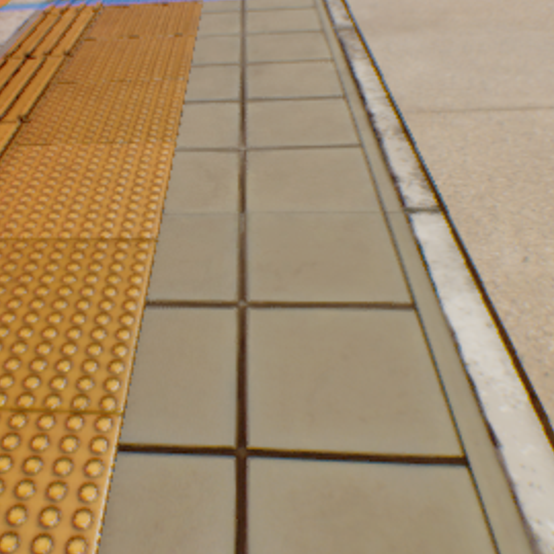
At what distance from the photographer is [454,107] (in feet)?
6.59

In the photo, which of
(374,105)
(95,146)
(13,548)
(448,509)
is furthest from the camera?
(374,105)

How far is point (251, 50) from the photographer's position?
8.26 ft

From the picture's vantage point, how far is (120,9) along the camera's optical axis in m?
3.01

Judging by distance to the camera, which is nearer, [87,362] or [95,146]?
[87,362]

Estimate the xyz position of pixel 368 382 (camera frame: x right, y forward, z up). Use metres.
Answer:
(0.14, 1.19, -0.17)

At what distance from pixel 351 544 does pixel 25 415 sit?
1.77 ft

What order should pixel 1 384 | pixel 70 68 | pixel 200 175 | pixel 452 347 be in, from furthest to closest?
pixel 70 68 > pixel 200 175 > pixel 452 347 > pixel 1 384

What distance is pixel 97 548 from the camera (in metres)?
0.92

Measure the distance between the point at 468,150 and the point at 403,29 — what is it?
102cm

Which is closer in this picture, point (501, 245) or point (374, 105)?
point (501, 245)

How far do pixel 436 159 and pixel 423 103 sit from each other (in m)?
0.35

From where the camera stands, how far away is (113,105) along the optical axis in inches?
82.3

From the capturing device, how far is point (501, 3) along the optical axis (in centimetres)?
284

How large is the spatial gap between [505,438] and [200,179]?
3.11 feet

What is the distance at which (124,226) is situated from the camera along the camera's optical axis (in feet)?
5.02

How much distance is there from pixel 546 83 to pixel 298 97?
75 centimetres

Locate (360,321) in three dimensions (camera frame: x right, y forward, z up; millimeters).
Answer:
(144, 1311, -75)

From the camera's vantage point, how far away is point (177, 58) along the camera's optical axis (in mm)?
2442

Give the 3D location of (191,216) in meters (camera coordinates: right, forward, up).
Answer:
(-0.21, 1.58, 0.15)

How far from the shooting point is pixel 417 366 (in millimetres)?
1227

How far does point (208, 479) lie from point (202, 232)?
65cm

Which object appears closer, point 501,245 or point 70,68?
point 501,245
